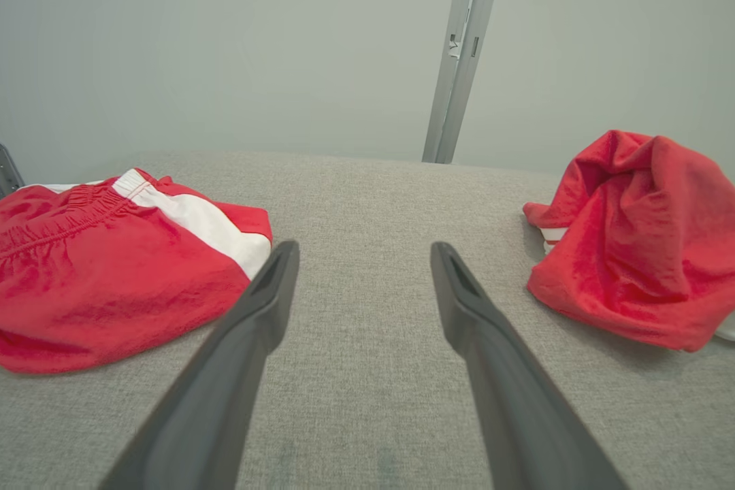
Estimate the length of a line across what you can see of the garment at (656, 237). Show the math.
Real size ≈ 12.4 cm
Edge pixels: (656, 137), (656, 344)
Size in the image = 344 − 137 = 207 px
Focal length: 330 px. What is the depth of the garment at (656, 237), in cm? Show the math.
Distance from the camera = focal length × real size ÷ size in the image = 330 × 12.4 ÷ 207 = 19.8 cm
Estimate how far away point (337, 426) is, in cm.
16.8
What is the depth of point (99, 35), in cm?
60.7
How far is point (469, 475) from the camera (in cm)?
15.6
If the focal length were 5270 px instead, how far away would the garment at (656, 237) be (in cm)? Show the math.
Distance from the camera = focal length × real size ÷ size in the image = 5270 × 12.4 ÷ 207 = 315.7 cm
